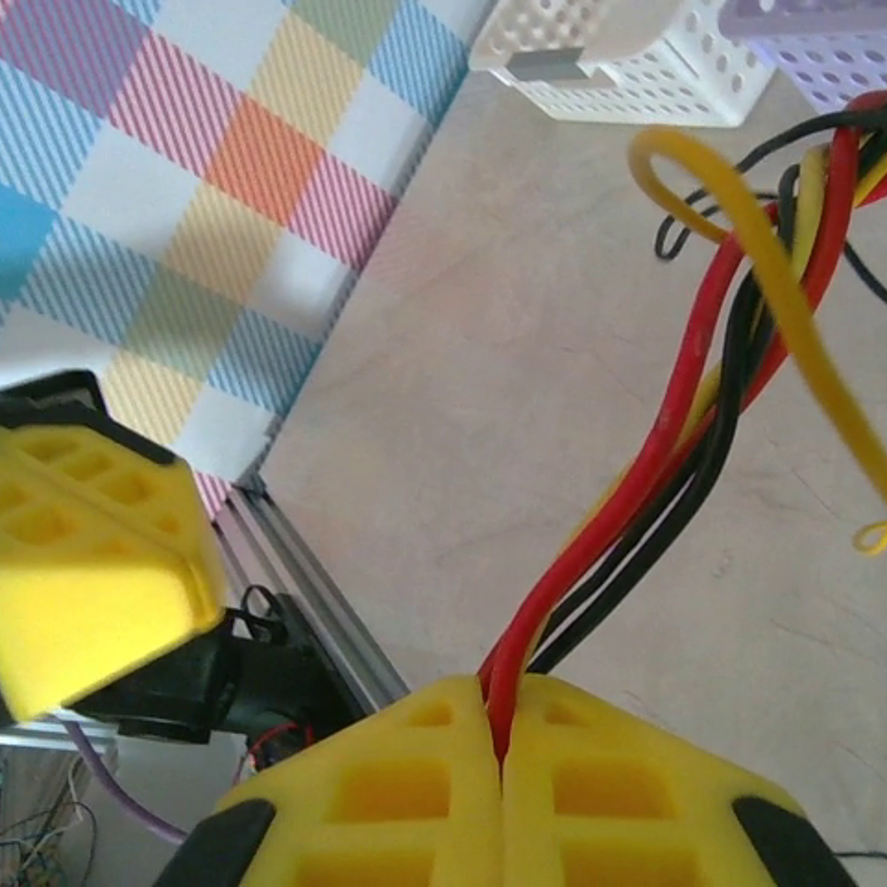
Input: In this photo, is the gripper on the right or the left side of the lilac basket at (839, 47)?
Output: Left.
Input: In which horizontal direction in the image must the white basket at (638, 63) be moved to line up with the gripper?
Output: Left.
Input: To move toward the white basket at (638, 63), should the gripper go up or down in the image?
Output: Up.
